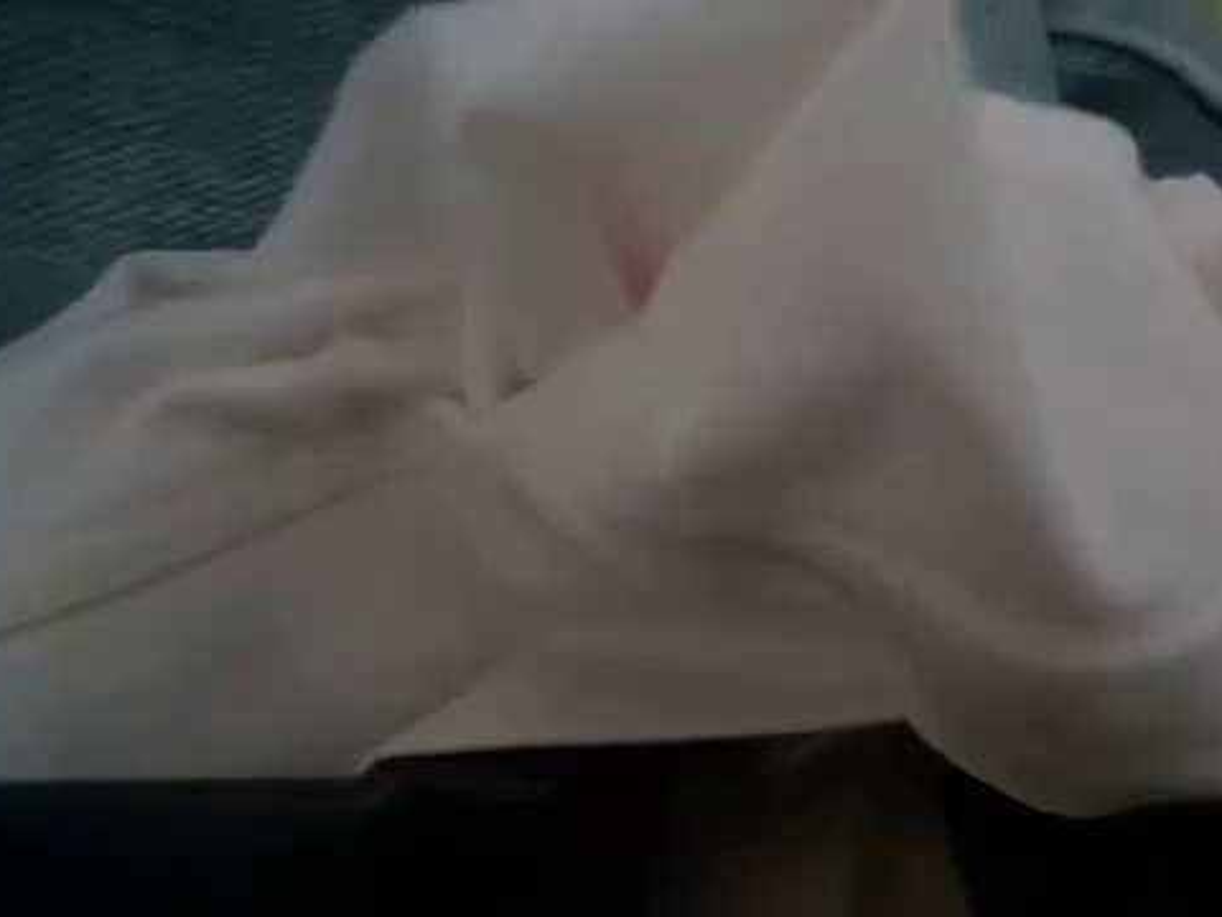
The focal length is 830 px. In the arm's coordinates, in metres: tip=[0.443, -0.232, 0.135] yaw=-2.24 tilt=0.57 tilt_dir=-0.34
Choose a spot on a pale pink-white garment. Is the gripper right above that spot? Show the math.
Pale pink-white garment: at (726, 459)
Spot straight below the gripper: (784, 602)
Offset right in the picture: about 0.000 m
Offset up in the picture: about 0.011 m
Picture right, in the arm's axes = (cos(yaw), sin(yaw)) = (cos(-2.24), sin(-2.24)) = (-0.620, -0.784)
Picture up, in the arm's axes = (-sin(yaw), cos(yaw)) = (0.784, -0.620)
Move = offset right * picture right + offset up * picture up = 0.000 * (-0.620, -0.784) + 0.011 * (0.784, -0.620) = (0.009, -0.007) m
New position = tip + move = (0.443, -0.232) + (0.009, -0.007) = (0.452, -0.239) m
Length of the move = sqrt(0.009^2 + (-0.007)^2) = 0.011 m
Lined up (within 0.02 m)? 0.011 < 0.02, so yes
